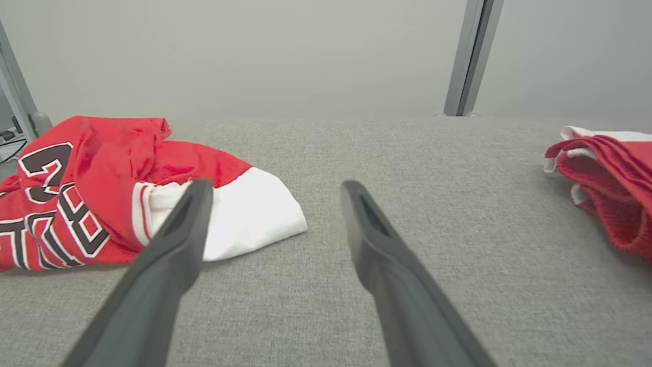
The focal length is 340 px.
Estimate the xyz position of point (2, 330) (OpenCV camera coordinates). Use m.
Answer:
(-0.196, 0.091, 0.180)

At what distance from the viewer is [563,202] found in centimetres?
28.1

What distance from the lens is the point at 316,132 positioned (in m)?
0.396

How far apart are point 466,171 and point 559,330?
0.149 metres

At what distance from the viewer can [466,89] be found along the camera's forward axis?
71.3 cm

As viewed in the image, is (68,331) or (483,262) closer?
(68,331)

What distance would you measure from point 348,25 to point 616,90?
555mm

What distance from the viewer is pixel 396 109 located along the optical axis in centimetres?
72.2

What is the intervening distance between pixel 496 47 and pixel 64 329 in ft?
2.497

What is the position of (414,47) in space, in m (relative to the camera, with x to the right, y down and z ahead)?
(0.168, -0.261, 0.653)

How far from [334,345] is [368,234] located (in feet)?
0.410

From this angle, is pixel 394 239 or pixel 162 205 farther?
pixel 162 205

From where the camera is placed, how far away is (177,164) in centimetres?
26.5

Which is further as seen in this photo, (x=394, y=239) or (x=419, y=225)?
(x=419, y=225)

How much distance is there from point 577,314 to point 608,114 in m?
0.729

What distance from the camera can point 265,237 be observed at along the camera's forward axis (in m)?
0.229

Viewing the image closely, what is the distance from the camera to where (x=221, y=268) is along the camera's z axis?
0.220 m

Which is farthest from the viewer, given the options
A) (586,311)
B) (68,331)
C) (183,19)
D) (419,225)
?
(183,19)

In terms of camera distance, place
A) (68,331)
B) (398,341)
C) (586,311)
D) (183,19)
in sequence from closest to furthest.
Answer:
1. (398,341)
2. (68,331)
3. (586,311)
4. (183,19)

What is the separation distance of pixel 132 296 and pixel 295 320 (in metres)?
0.144

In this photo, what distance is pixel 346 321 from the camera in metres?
0.194

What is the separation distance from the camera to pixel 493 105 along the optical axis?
0.731 metres

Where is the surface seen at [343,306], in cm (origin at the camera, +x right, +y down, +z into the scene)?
(1.0, 7.2, 20.2)
